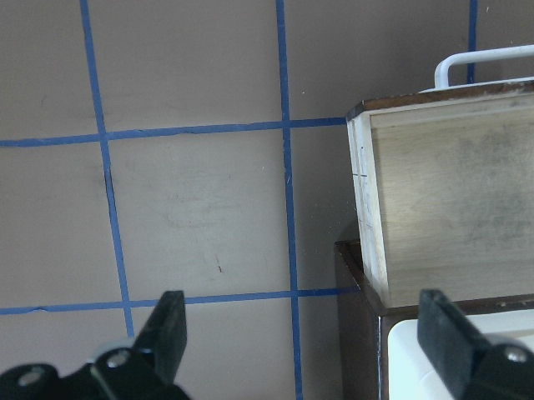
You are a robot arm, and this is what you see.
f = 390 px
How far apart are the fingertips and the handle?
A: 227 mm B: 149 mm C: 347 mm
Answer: C
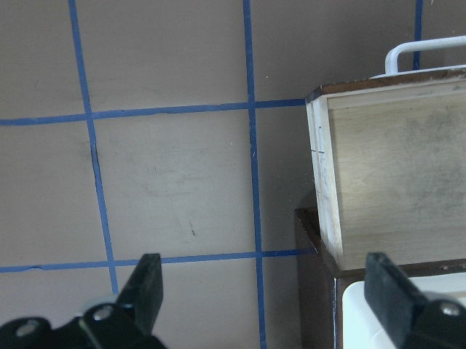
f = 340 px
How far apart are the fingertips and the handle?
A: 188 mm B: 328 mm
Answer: B
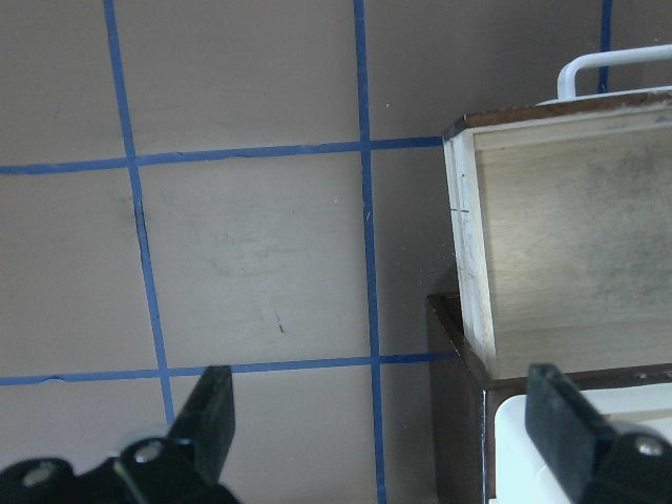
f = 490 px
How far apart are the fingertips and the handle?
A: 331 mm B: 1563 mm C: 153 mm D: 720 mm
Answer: A
